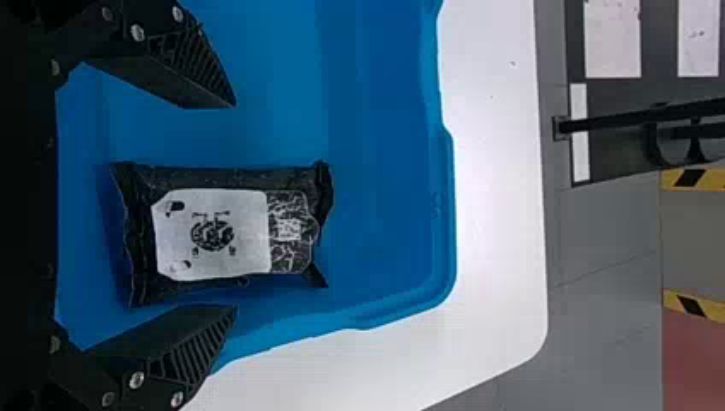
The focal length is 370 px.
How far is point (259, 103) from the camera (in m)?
0.265
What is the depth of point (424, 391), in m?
0.340
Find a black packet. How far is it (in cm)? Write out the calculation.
Pixel: (294, 187)
Endpoints: (126, 234), (321, 232)
Size in pixels = √((321 − 126)² + (234 − 232)²) = 195 px
Physical size ≈ 11.6 cm
Depth = focal length × physical size / size in pixels = 370 × 11.6 / 195 = 22.0 cm
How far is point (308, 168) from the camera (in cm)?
25.3
